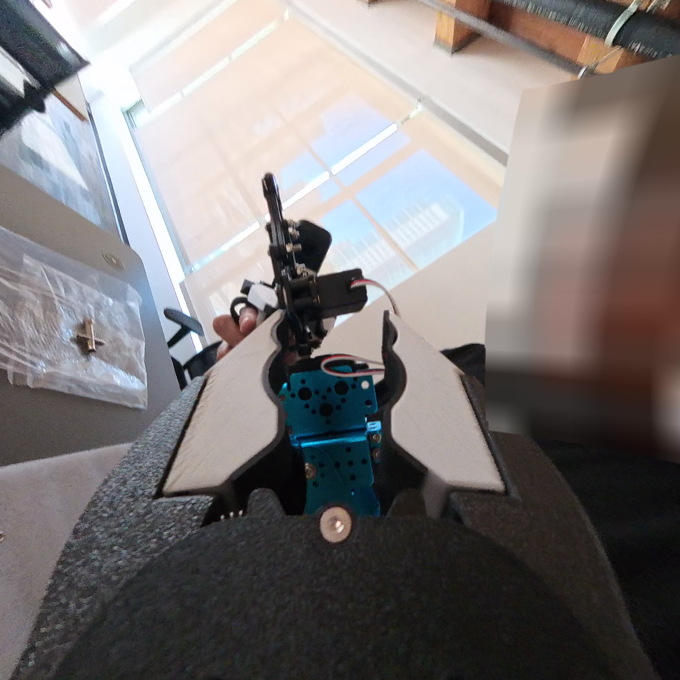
Prompt: How long would a straight line from pixel x=234, y=140 to the black servo at x=338, y=294 be?
Response: approximately 3379 mm

Prompt: Next: the black servo at x=338, y=294 or the grey mat at x=37, y=515, which is closer to the camera?
Response: the black servo

Prompt: How far does pixel x=69, y=69 lie from the point of view of this shot?
Response: approximately 1343 mm

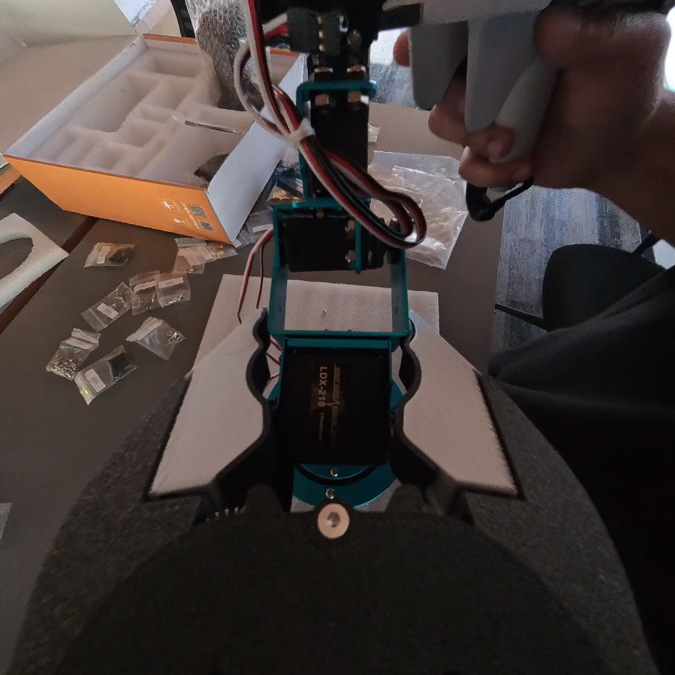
Prompt: How long would a straight line from the dark table at x=73, y=438 to the white foam sheet at x=347, y=303 be?
Response: approximately 332 mm

Prompt: Next: the dark table at x=73, y=438 or pixel x=106, y=476, which is closer to the camera?
Response: pixel x=106, y=476

Prompt: How far does the white foam sheet at x=347, y=303 lie from the point of view of this shot?
Response: approximately 357 mm

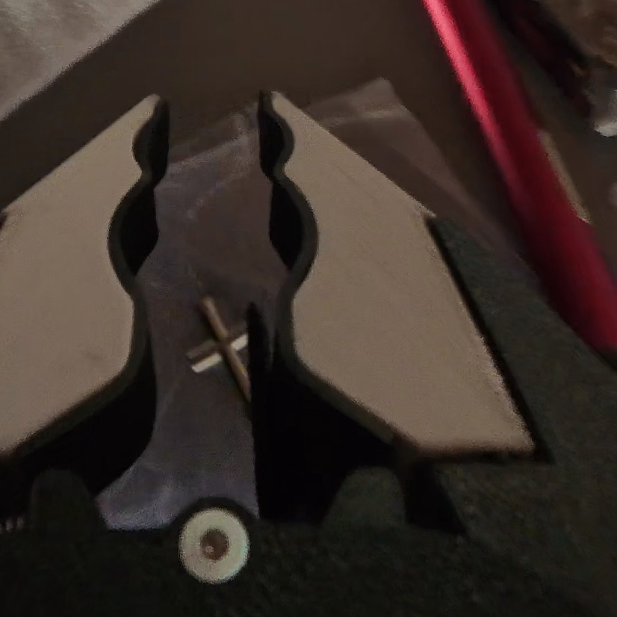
Prompt: How long would a straight line from pixel x=332, y=371 to pixel x=136, y=110 be?
Response: approximately 71 mm

Prompt: Next: pixel x=346, y=491 or pixel x=584, y=196, which is closer to the camera?
Response: pixel x=346, y=491

Prompt: How far does the small metal cross wrench at x=222, y=348 lie from the point of view of this shot?
Response: approximately 217 mm

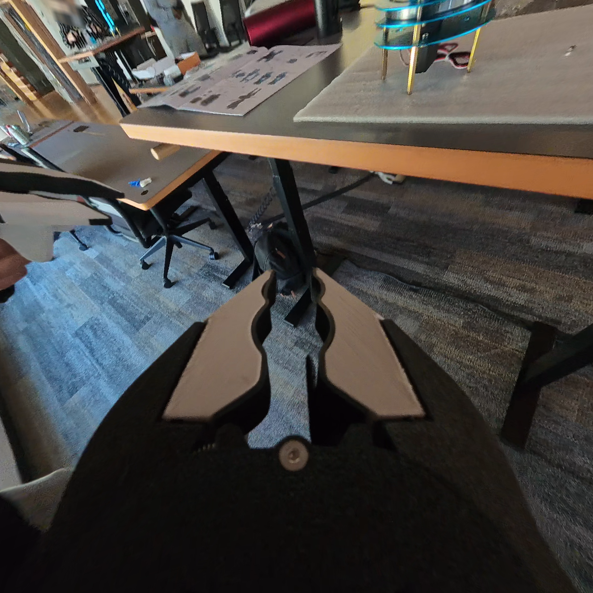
Prompt: How long would a straight line from the dark backpack at x=279, y=253 to the grey mat at x=449, y=102 be?
Response: approximately 1011 mm

Prompt: Next: the dark backpack at x=279, y=253 or the grey mat at x=449, y=102, which is closer to the camera?
Response: the grey mat

Prompt: How far does the office chair at x=173, y=240 lie from the point of view of this shot?
Response: approximately 1866 mm

